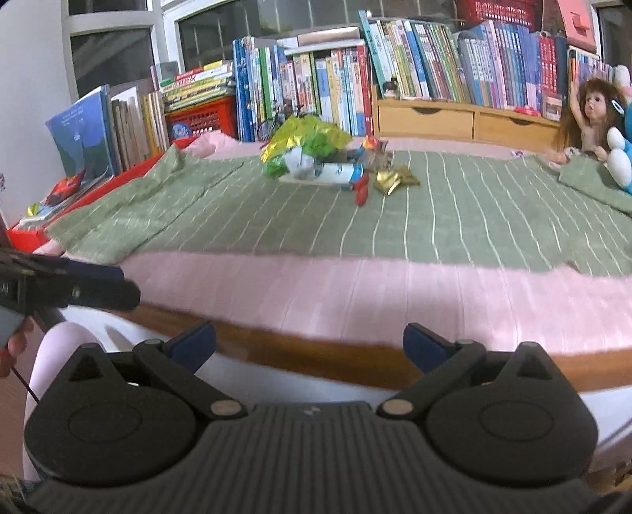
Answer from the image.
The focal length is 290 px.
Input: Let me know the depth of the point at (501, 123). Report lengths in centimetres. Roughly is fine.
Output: About 54 cm.
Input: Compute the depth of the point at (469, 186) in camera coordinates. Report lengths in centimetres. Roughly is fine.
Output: About 36 cm.
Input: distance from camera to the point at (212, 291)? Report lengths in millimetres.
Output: About 240 mm.
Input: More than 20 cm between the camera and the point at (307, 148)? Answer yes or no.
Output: Yes.
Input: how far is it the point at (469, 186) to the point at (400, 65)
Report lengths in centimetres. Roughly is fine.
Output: About 44 cm.
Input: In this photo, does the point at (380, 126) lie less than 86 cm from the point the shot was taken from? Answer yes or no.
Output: Yes.
